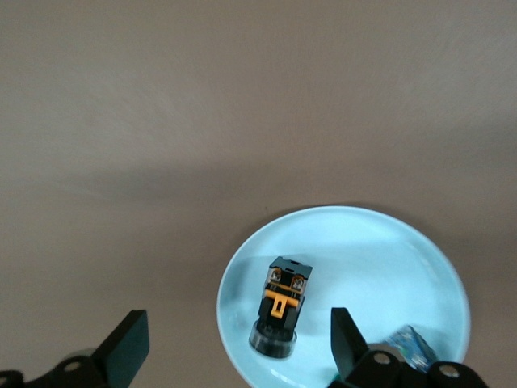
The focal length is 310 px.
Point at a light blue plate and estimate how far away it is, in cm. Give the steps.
Location: (380, 270)
Endpoints: (217, 316), (454, 272)
Size in pixels = sqrt((454 - 217)^2 + (316 - 272)^2) = 241 px
Real size: about 18.4 cm
Depth = focal length * real size / size in pixels = 310 * 18.4 / 241 = 23.7 cm
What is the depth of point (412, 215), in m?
0.229
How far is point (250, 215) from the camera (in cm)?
25.2
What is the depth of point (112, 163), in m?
0.265
